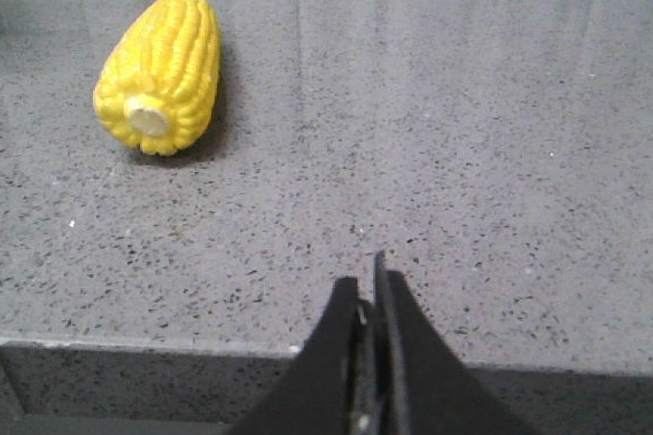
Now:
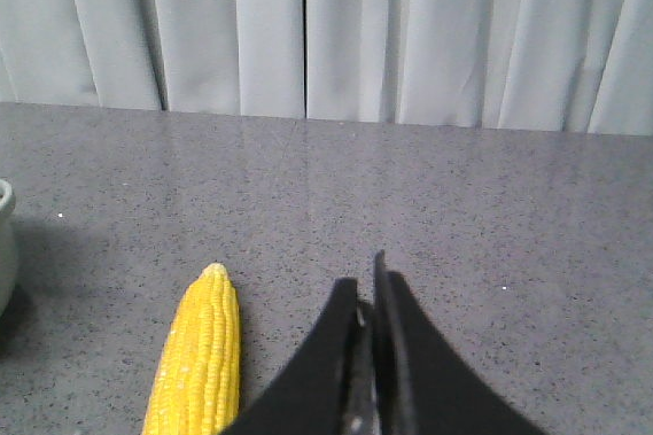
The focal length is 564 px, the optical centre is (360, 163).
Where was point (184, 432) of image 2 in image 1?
[147, 62]
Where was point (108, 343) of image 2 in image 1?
[68, 63]
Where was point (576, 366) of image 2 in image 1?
[605, 84]
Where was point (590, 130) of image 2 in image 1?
out of view
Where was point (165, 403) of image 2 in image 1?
[126, 46]
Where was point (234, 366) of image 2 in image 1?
[212, 47]
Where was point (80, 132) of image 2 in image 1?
out of view
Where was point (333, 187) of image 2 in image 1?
out of view
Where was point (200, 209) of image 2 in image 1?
out of view
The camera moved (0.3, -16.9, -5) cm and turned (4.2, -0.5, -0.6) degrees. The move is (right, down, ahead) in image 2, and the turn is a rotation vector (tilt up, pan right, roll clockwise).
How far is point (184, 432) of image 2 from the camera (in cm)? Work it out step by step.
Same point in image 1: (147, 62)
Lens distortion: small
With the camera's turn undone = (147, 62) rotated by (-4.2, 0.5, 0.6) degrees = (156, 102)
Parallax in y = 102 - 432 = -330 px
Pixels from centre = 102 - 163 = -61 px
Depth = (focal length × move down - pixels from centre × move ahead) / parallax = (564 × (-16.9) - (-61) × (-5)) / (-330) = (-9531.6 - 305) / (-330) = -9836.6 / (-330) = 29.8 cm
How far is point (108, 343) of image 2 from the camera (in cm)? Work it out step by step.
Same point in image 1: (68, 63)
Lens distortion: small
With the camera's turn undone = (68, 63) rotated by (-4.2, 0.5, 0.6) degrees = (78, 103)
Parallax in y = 103 - 343 = -240 px
Pixels from centre = 103 - 163 = -60 px
Depth = (focal length × move down - pixels from centre × move ahead) / parallax = (564 × (-16.9) - (-60) × (-5)) / (-240) = (-9531.6 - 300) / (-240) = -9831.6 / (-240) = 41.0 cm
